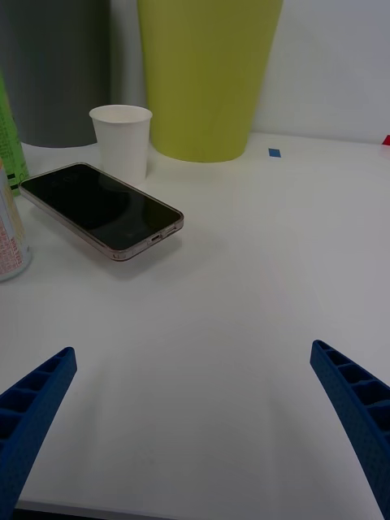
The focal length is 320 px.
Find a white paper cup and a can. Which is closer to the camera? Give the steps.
White paper cup: at (122, 138), depth ≈ 35.6 cm
Can: at (15, 253), depth ≈ 25.2 cm
Comparison: 25.2 < 35.6
Closer to the camera: can
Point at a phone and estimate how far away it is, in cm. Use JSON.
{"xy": [119, 221], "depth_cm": 27.2}
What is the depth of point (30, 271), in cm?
27.1
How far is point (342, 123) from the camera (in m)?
0.598
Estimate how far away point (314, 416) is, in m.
0.191
